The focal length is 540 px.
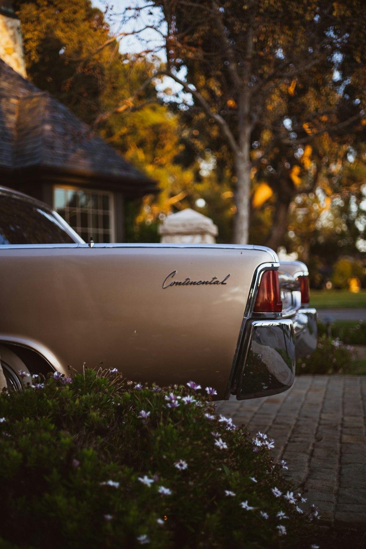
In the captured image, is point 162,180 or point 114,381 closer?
point 114,381

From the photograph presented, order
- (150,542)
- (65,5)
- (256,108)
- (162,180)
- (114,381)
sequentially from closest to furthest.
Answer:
(150,542)
(114,381)
(65,5)
(256,108)
(162,180)

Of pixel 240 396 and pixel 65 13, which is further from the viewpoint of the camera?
pixel 65 13

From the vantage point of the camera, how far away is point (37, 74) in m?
6.73

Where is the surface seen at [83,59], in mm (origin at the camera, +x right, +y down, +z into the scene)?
(-1318, -2842, 7078)

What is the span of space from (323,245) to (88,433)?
42.1 m

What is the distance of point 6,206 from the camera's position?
401 cm

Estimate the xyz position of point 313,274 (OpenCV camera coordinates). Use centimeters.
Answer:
(818, -1, 3356)

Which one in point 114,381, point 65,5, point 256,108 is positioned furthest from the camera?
point 256,108

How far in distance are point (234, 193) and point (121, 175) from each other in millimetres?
2872

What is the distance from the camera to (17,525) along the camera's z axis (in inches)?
71.9

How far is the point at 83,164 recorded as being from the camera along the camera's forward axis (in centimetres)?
1155

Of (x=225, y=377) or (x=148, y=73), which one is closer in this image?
(x=225, y=377)

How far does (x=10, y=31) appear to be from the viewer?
5871 millimetres

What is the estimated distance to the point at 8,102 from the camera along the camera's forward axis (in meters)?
8.22

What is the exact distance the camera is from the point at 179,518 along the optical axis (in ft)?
6.73

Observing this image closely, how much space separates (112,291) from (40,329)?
19.1 inches

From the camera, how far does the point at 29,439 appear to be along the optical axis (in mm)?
2082

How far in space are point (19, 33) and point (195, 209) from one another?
36474 mm

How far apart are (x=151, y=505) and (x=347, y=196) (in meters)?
27.5

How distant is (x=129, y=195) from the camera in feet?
43.5

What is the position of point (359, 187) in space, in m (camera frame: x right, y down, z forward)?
(8.53, -4.18, 25.86)

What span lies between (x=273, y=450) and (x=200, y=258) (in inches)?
71.9
